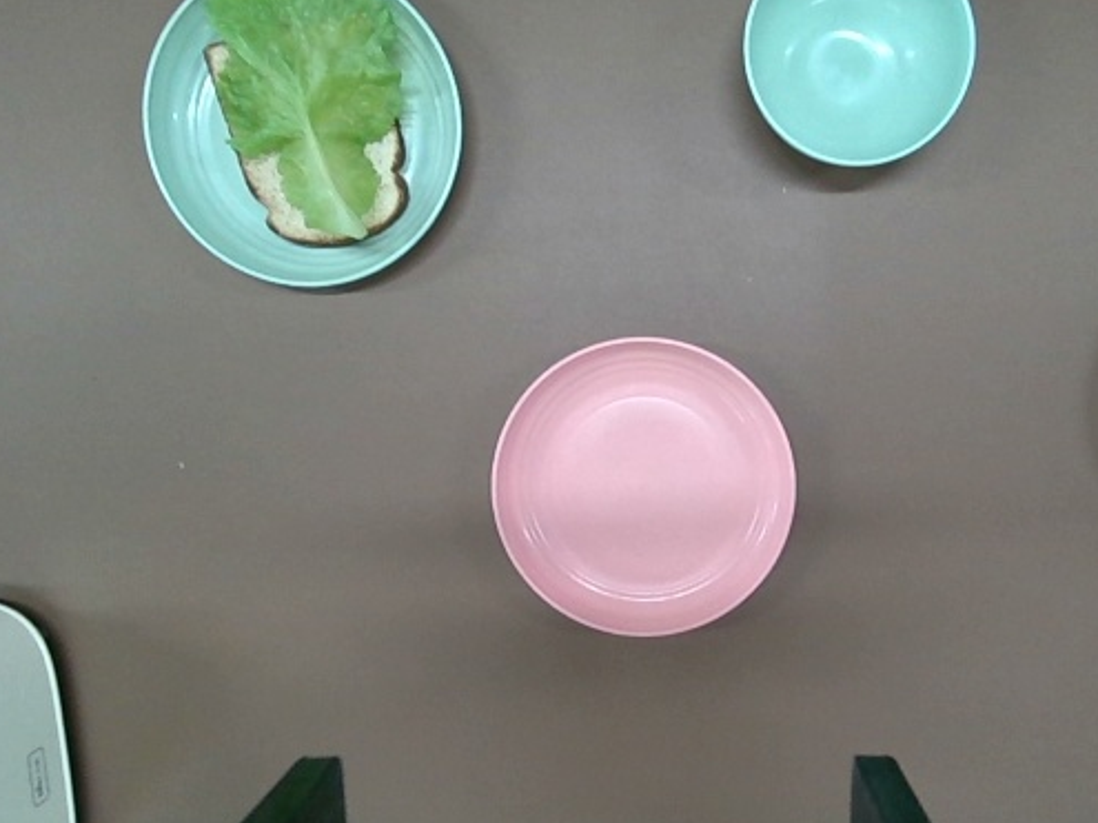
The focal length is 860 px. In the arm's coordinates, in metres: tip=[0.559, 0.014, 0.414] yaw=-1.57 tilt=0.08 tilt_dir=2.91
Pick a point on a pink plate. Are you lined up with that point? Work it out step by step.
Pink plate: pixel (644, 473)
Going straight down, the gripper lands at: (650, 443)
Offset right in the image ≈ -0.005 m
Offset up in the image ≈ -0.021 m
Image right, in the arm's axes = (cos(yaw), sin(yaw)) = (cos(-1.57), sin(-1.57)) = (0.001, -1.000)
Image up, in the arm's axes = (-sin(yaw), cos(yaw)) = (1.000, 0.001)
Move = offset right × image right + offset up × image up = -0.005 × (0.001, -1.000) + (-0.021) × (1.000, 0.001) = (-0.021, 0.005) m
New position = tip + move = (0.559, 0.014) + (-0.021, 0.005) = (0.538, 0.019) m
Distance to move = √((-0.021)² + 0.005²) = 0.022 m
Lined up (within 0.02 m)? 0.022 ≥ 0.02, so no
